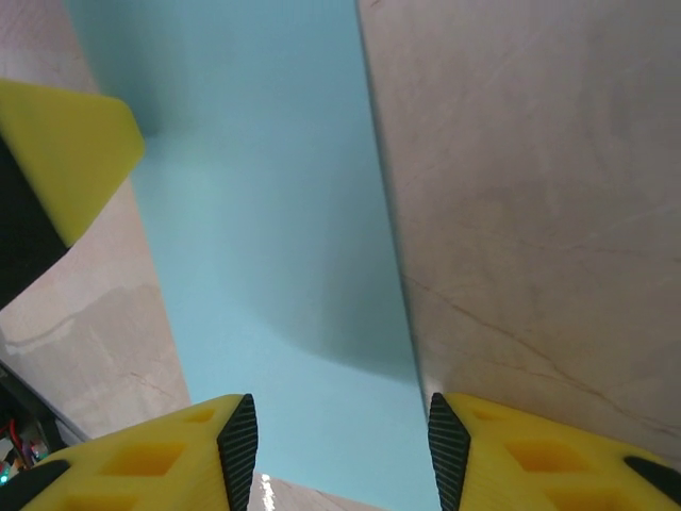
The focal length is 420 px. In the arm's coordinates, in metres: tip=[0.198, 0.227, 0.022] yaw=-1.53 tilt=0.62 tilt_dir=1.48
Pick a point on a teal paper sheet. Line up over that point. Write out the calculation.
Teal paper sheet: at (259, 185)
Going straight down, the gripper lands at: (375, 380)
Gap right in the picture ~ -0.034 m
Gap up in the picture ~ 0.045 m
Picture right, in the arm's axes = (cos(yaw), sin(yaw)) = (cos(-1.53), sin(-1.53)) = (0.041, -0.999)
Picture up, in the arm's axes = (-sin(yaw), cos(yaw)) = (0.999, 0.041)
Move = gap right * picture right + gap up * picture up = -0.034 * (0.041, -0.999) + 0.045 * (0.999, 0.041) = (0.044, 0.036) m
New position = tip + move = (0.198, 0.227) + (0.044, 0.036) = (0.242, 0.263) m
Length of the move = sqrt(0.044**2 + 0.036**2) = 0.057 m
Lined up before the move (within 0.02 m)? 0.057 >= 0.02, so no
